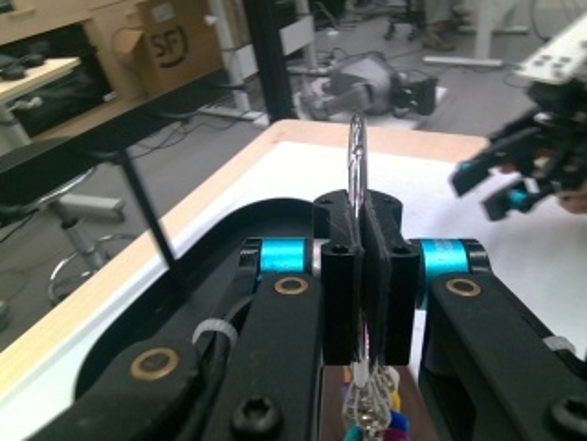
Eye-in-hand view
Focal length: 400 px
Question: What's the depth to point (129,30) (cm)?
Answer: 240.3

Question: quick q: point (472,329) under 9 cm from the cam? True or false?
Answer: True.

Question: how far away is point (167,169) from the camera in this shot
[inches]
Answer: 78.7

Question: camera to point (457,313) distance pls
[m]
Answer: 0.064

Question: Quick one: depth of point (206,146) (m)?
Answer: 2.150

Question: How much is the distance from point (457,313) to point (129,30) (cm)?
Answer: 278.9

